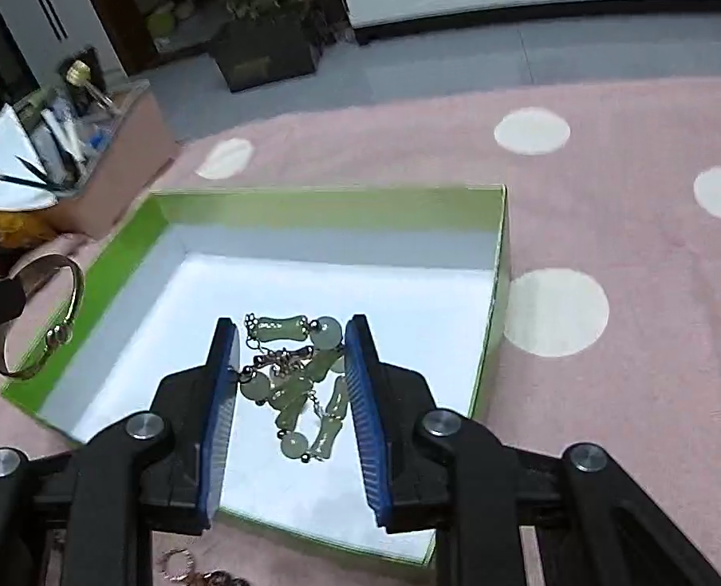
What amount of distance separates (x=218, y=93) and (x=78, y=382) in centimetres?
176.4

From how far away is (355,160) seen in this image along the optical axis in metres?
0.455

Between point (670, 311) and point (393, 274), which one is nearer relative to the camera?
point (670, 311)

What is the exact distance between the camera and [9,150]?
0.462m

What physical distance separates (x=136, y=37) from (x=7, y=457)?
295.7 cm

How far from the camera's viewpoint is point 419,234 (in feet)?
1.033

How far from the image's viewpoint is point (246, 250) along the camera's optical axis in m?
0.384

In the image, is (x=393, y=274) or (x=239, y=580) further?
(x=393, y=274)

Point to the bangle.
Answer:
(66, 318)

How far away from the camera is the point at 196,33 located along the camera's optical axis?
8.525 ft

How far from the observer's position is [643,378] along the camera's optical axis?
0.246 m

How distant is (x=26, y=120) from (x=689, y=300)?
0.710 m

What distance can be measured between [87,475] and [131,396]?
289 mm

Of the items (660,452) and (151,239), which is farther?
(151,239)

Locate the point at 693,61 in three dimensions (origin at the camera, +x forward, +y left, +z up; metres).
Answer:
(1.164, -1.091, 0.650)

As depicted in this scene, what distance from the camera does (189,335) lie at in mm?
351

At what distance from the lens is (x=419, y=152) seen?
436 millimetres

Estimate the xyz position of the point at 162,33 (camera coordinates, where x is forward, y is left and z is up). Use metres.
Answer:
(2.696, 1.282, 1.673)

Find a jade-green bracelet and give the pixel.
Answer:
[302,382]
